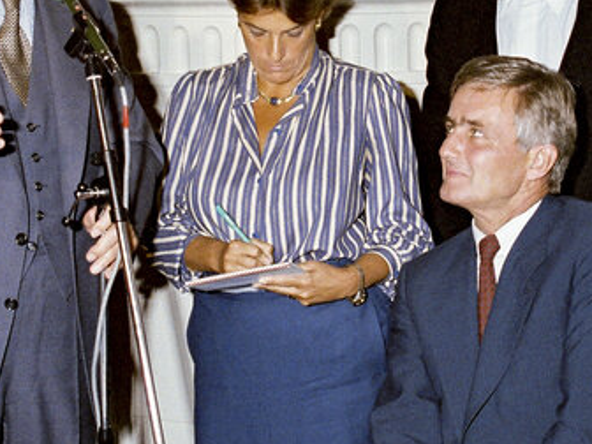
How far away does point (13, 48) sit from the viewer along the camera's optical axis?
3156mm

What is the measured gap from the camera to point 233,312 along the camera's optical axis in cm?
340

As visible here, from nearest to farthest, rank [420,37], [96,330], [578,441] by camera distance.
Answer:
[578,441]
[96,330]
[420,37]

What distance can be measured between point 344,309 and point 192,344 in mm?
410

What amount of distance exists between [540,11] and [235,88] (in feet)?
2.65

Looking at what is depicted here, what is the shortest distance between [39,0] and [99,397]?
2.75ft

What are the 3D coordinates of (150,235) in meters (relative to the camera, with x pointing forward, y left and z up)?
(3.77, 0.35, -0.03)

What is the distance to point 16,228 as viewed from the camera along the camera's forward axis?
10.2ft

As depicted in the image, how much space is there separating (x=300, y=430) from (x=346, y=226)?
46 centimetres

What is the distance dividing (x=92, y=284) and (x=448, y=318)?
2.67 feet

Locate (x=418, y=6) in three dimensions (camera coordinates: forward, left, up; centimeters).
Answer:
(407, -33, 58)

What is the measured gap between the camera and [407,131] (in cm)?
347

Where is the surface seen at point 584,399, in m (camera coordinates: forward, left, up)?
(2.78, -0.53, -0.33)

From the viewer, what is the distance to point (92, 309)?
3297 mm

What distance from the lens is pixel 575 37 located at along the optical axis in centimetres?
364

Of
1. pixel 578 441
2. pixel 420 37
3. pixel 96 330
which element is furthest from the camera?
pixel 420 37

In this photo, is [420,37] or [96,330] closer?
[96,330]

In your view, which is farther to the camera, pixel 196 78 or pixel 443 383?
pixel 196 78

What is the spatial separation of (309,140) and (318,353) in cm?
47

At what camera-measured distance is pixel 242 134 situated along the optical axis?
344 centimetres

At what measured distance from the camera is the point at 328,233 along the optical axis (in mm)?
3368

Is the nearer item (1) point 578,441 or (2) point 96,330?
(1) point 578,441

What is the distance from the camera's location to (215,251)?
11.0ft
